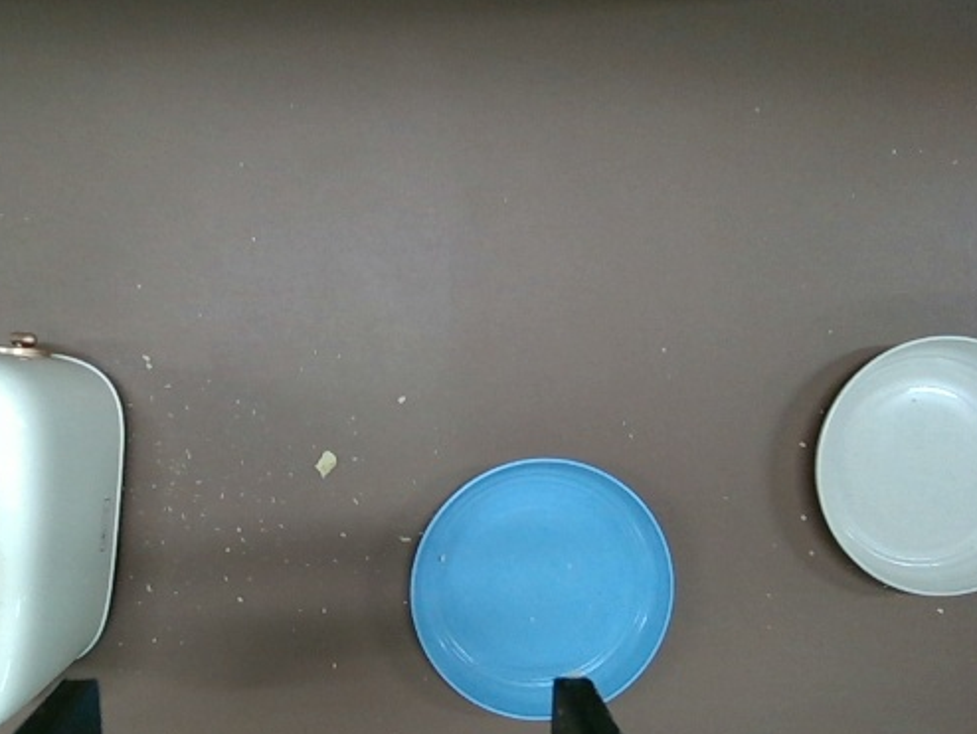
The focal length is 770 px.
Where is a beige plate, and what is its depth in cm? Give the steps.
Pixel: (920, 465)
Endpoints: (907, 343), (907, 592)
Span in pixels = 592 − 343 = 249 px
Actual span ≈ 19.0 cm
Distance = focal length × actual span / span in pixels = 770 × 19.0 / 249 = 58.8 cm
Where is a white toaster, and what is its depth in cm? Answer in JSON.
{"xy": [46, 495], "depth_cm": 44.1}
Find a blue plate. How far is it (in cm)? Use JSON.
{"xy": [540, 586], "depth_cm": 58.9}
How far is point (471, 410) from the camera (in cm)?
58.9
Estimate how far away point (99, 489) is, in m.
0.53
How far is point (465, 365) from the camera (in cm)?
58.8
